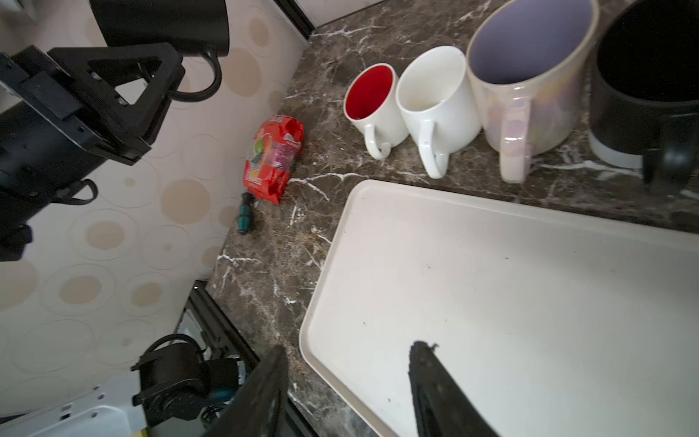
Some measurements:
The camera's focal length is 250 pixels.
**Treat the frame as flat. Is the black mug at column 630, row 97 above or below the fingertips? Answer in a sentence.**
The black mug at column 630, row 97 appears above the fingertips in the frame.

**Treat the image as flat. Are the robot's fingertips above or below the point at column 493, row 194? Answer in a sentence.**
The robot's fingertips appear below the point at column 493, row 194 in the image.

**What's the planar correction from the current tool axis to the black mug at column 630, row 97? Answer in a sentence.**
In the gripper's frame, pointing the fingers straight at the black mug at column 630, row 97 calls for a shift of 181 millimetres right and 81 millimetres up.

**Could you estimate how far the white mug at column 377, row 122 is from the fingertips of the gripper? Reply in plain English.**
Straight-line range from the fingertips to the white mug at column 377, row 122: 294 millimetres.

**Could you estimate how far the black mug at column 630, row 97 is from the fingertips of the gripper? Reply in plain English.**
Straight-line range from the fingertips to the black mug at column 630, row 97: 226 millimetres.

